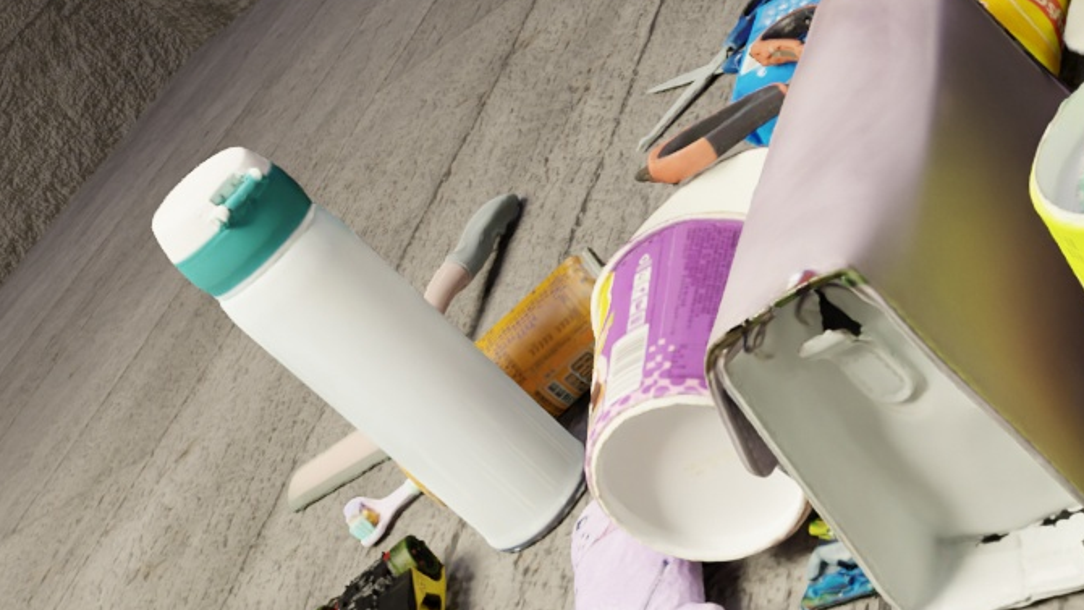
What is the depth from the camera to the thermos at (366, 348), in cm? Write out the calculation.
Opposite edges: (184, 179), (563, 517)
Physical size across the view ≈ 23.4 cm
Size in the image = √((563 − 184)² + (517 − 179)²) = 508 px
Focal length ≈ 1480 px
Distance from the camera = focal length × physical size ÷ size in the image = 1480 × 23.4 ÷ 508 = 68.2 cm
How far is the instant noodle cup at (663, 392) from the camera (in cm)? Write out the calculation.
Opposite edges: (656, 227), (735, 561)
Physical size across the view ≈ 13.2 cm
Size in the image = √((735 − 656)² + (561 − 227)²) = 343 px
Distance from the camera = focal length × physical size ÷ size in the image = 1480 × 13.2 ÷ 343 = 57.0 cm
